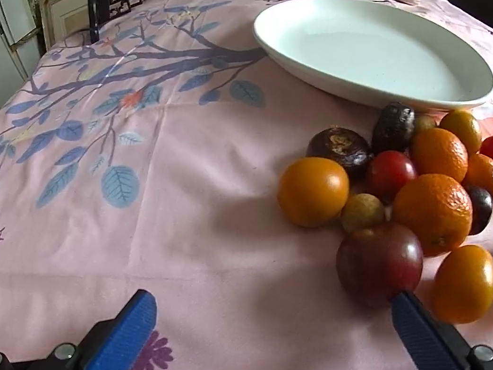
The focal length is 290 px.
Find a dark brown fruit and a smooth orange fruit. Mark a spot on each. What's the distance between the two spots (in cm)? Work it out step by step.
Dark brown fruit: pixel (336, 143), depth ~ 16.7 cm
Smooth orange fruit: pixel (313, 188), depth ~ 14.0 cm
Offset across the image ~ 3.4 cm
Depth offset = 16.7 - 14.0 = 2.7 cm
Total distance = sqrt(offset across the image**2 + depth offset**2) = sqrt(3.4**2 + 2.7**2) = 4.3 cm
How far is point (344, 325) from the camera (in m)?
0.125
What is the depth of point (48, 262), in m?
0.143
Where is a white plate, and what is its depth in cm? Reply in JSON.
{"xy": [365, 52], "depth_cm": 26.7}
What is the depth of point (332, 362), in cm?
11.5
